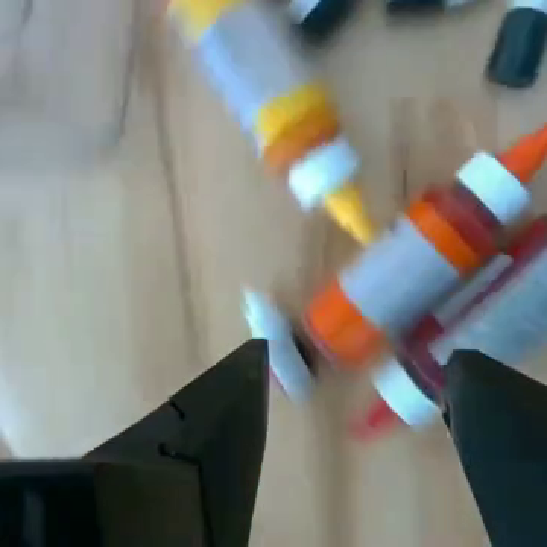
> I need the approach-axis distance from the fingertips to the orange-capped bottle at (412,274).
7.6 cm
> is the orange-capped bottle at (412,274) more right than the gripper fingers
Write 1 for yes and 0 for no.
1
